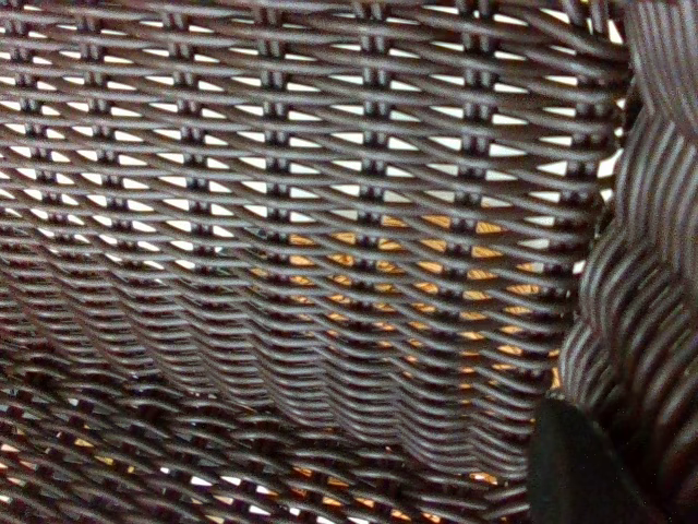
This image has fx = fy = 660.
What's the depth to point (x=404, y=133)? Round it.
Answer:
The distance from the camera to point (x=404, y=133) is 16 cm.
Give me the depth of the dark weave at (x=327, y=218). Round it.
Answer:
Along the camera's viewing axis, the dark weave at (x=327, y=218) is 18 cm out.
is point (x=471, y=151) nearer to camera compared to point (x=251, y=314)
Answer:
Yes
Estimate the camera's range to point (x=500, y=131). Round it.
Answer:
In camera coordinates, point (x=500, y=131) has a depth of 15 cm.
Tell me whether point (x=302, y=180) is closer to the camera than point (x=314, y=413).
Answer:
Yes
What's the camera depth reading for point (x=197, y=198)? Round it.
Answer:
The distance between the lens and point (x=197, y=198) is 19 cm.
